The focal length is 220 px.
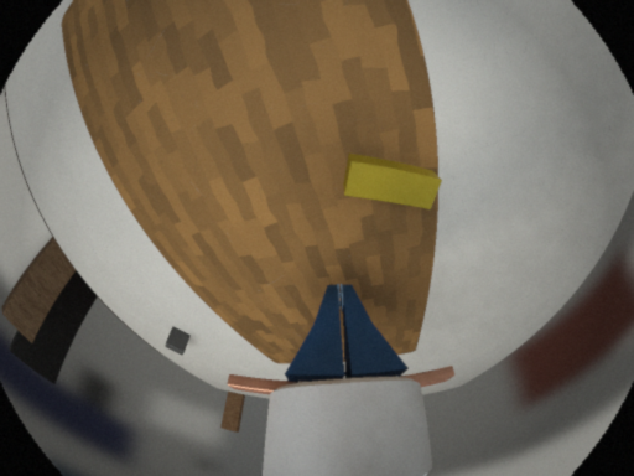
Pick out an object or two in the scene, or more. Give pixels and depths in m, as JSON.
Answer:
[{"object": "block", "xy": [390, 181], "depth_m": 0.107}]

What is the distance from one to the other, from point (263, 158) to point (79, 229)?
11.84 inches

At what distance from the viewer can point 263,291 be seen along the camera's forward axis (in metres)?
0.199

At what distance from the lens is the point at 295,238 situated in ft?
0.508

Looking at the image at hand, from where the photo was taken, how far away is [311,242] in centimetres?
15.6

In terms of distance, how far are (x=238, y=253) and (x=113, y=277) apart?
0.261m

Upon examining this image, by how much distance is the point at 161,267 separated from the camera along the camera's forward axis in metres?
0.191

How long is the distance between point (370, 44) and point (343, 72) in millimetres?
22

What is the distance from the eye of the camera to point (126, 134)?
10.1 cm

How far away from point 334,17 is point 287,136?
72mm

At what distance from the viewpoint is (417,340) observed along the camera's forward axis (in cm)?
26.3

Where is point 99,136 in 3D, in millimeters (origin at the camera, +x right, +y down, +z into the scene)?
(-178, -83, 98)

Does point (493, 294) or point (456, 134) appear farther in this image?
point (493, 294)

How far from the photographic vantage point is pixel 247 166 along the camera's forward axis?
0.398ft

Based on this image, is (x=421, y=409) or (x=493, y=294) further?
(x=493, y=294)

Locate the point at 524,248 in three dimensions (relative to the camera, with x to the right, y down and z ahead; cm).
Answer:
(21.3, 1.1, 14.9)

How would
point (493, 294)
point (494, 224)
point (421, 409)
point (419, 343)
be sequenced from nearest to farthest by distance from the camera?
point (421, 409) < point (494, 224) < point (493, 294) < point (419, 343)

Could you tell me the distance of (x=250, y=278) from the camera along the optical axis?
0.187 metres
